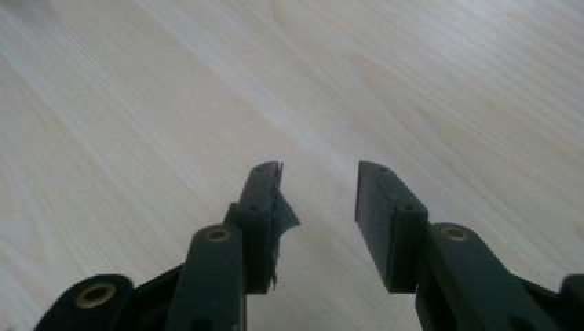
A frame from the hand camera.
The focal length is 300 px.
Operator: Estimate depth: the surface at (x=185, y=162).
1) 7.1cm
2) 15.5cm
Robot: 2
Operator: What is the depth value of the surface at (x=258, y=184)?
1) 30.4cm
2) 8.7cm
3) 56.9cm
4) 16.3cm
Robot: 2
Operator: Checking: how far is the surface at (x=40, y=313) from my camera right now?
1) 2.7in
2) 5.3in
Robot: 2
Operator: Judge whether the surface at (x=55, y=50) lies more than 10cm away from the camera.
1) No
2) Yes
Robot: 2
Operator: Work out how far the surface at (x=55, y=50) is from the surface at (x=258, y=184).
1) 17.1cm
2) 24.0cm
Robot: 1
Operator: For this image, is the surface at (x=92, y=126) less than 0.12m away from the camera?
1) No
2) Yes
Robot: 1
